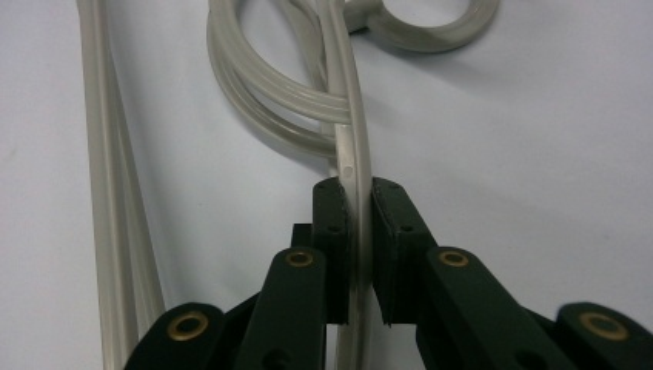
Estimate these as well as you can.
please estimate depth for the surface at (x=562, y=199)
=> 124 millimeters
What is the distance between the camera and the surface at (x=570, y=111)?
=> 132 millimeters
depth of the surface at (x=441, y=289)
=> 63 millimeters
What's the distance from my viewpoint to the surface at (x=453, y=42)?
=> 142 millimeters
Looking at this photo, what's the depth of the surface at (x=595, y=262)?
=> 117 millimeters
